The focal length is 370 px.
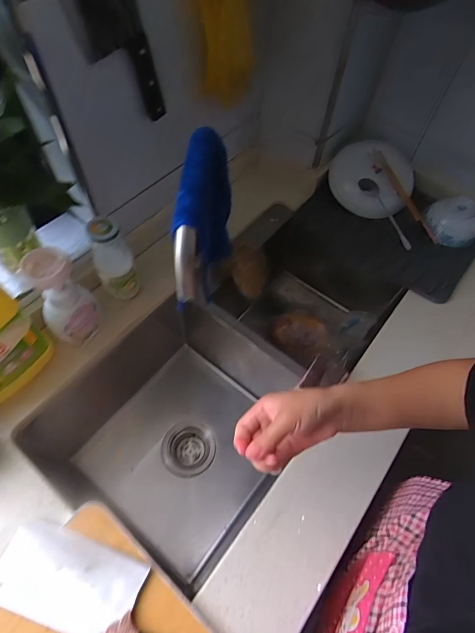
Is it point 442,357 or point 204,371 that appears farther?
point 204,371

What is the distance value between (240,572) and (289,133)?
82.1cm

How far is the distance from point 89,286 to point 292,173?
0.517 metres

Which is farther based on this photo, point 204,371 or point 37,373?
point 204,371

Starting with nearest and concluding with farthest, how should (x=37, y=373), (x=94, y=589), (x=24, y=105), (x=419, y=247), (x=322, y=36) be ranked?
(x=94, y=589) < (x=24, y=105) < (x=37, y=373) < (x=419, y=247) < (x=322, y=36)

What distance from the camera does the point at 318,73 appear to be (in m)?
1.037

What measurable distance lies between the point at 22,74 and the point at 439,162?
812 mm

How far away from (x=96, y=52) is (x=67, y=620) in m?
0.693

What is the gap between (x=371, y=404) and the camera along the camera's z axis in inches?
15.54

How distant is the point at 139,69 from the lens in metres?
0.500

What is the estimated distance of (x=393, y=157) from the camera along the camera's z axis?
840mm

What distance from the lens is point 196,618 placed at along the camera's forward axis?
1.445 ft

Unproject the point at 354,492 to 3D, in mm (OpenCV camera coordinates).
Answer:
(168, 252, 527)

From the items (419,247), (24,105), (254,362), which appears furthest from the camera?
(419,247)

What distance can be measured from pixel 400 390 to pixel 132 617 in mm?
410

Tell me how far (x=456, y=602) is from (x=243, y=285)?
559 mm

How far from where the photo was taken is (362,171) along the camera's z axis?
0.814 metres

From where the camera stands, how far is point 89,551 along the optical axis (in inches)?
18.30

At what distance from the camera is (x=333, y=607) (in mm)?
535

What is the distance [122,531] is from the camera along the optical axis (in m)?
0.485

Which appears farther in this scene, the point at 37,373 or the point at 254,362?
the point at 254,362

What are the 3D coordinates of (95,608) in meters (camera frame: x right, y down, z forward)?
(-0.168, 0.346, 0.434)

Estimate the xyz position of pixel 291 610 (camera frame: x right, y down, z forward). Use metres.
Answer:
(0.068, 0.372, 0.463)
